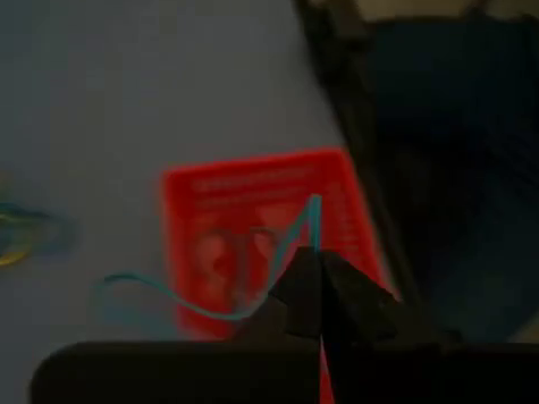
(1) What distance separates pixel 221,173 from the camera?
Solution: It's roughly 22.1cm from the lens.
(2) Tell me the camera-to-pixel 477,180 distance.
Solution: Around 54.2cm.
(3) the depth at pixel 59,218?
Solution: The camera is 24.5cm from pixel 59,218.
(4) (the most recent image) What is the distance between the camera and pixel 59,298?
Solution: About 23.0cm.
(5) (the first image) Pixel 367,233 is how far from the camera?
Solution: Approximately 21.8cm.
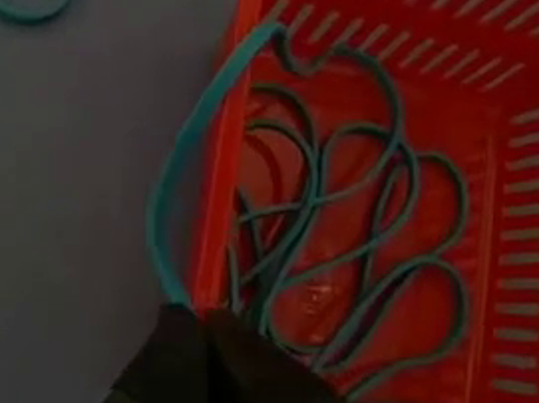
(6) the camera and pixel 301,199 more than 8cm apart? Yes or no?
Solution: yes
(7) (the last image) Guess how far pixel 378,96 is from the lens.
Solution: It's about 19.5cm away.
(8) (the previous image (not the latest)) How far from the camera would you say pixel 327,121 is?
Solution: Approximately 30.5cm.
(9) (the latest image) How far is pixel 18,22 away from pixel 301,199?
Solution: My estimate is 8.7cm.
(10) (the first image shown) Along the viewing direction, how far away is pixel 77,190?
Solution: I'd say 25.2cm.
